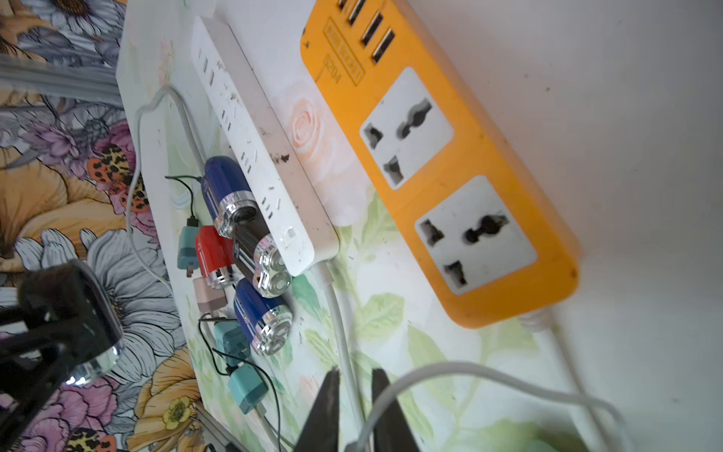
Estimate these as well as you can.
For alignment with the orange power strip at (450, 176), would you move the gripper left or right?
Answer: right
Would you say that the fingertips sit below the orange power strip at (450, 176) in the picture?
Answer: yes
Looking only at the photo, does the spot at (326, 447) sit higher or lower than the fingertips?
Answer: lower
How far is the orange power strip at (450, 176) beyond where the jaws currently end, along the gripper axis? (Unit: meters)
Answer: 0.036
